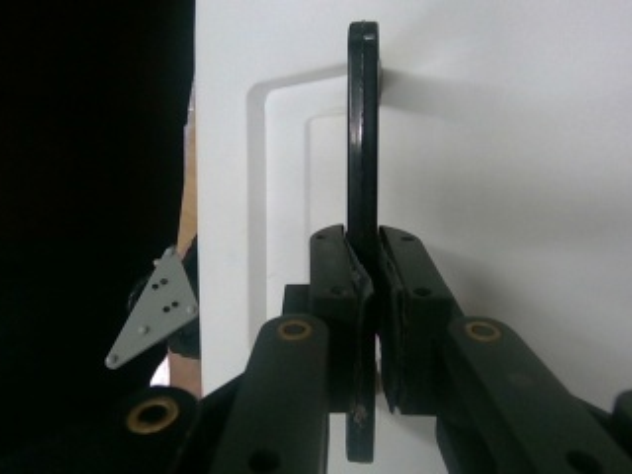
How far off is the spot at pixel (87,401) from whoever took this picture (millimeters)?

The spot at pixel (87,401) sits about 1160 millimeters away.

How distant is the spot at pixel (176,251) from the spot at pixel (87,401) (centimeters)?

Best guess: 106.8 centimeters.

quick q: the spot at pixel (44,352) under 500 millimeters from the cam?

no

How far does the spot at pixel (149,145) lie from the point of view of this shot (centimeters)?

113.9 centimeters from the camera.

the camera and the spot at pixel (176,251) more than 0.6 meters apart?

no

